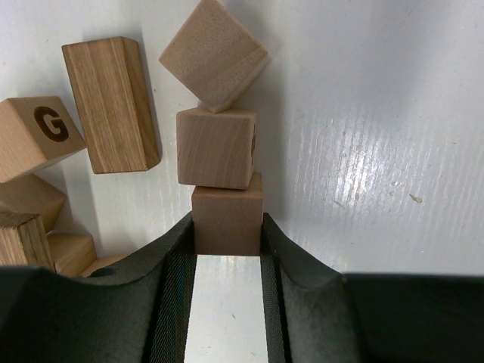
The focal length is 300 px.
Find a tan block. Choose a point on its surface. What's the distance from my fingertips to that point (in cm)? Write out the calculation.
Where the fingertips would meet: at (229, 218), depth ~ 14.9 cm
Tan block: at (214, 56), depth ~ 10.7 cm
Ahead = object depth - fingertip depth = 10.7 - 14.9 = -4.2 cm
Right of the fingertips ~ -0.4 cm
Down from the fingertips ~ -6.4 cm
Total distance = sqrt(ahead**2 + right**2 + down**2) = sqrt((-4.2)**2 + (-0.4)**2 + (-6.4)**2) = 7.7 cm
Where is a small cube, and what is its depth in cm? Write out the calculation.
Pixel: (228, 215)
Edges: (192, 214), (262, 214)
Span in the image = 262 - 192 = 70 px
Actual span ~ 3.0 cm
Distance from the camera = focal length * actual span / span in the image = 300 * 3.0 / 70 = 12.9 cm
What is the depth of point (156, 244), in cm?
10.1
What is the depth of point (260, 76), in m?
0.13
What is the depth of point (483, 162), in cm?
13.2
